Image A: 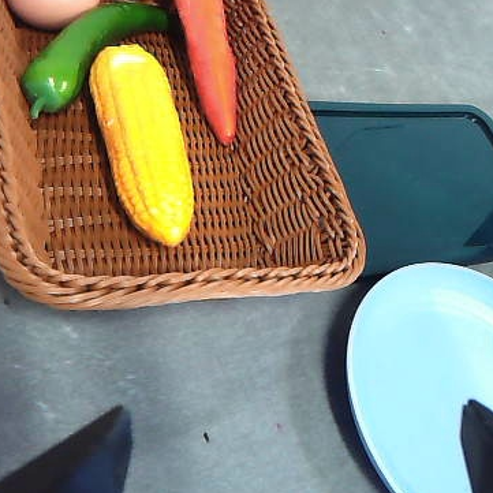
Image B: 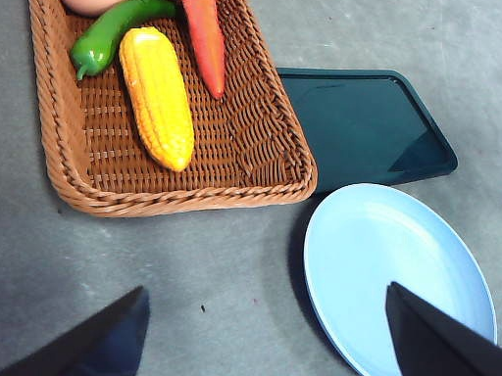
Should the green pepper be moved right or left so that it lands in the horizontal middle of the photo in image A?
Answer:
right
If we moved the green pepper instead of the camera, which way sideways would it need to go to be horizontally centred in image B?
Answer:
right
